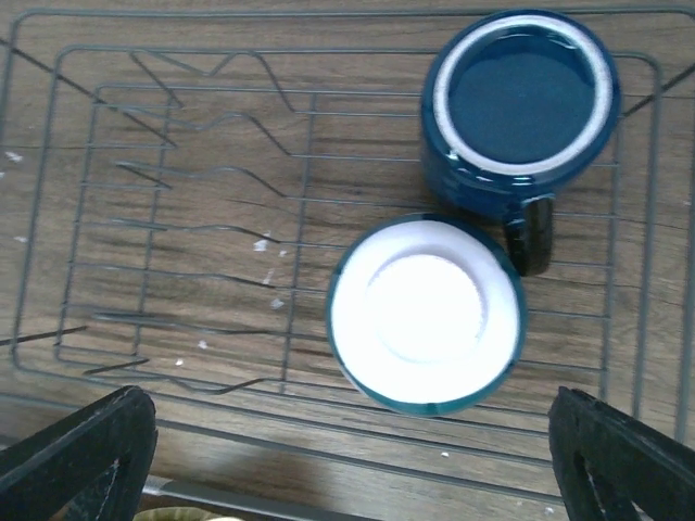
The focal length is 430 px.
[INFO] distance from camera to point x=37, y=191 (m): 0.251
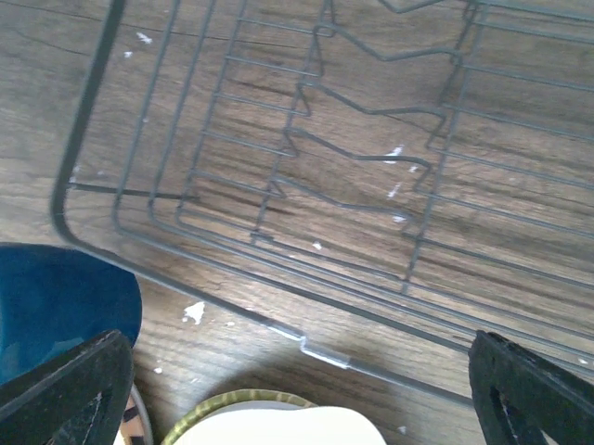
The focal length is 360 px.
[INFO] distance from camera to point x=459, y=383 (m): 0.250
